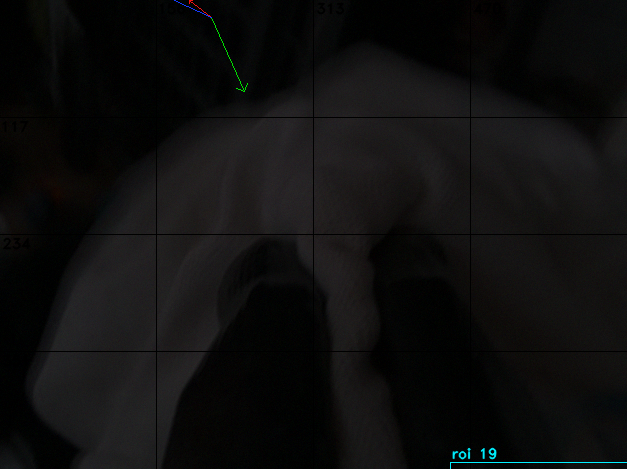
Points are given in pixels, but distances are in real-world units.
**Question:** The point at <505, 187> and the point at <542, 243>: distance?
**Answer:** 14 millimetres

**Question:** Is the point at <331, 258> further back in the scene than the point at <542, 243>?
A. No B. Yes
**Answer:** A

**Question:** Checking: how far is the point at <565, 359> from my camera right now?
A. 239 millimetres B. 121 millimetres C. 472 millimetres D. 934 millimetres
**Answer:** B

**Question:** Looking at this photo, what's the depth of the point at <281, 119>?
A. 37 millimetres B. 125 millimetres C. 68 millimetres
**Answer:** B

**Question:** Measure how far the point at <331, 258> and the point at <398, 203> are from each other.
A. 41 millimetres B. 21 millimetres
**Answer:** B

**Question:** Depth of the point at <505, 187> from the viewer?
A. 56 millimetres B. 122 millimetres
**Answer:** B

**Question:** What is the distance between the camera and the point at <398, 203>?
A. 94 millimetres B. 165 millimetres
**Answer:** A

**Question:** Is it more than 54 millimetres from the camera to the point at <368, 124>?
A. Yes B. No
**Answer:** A

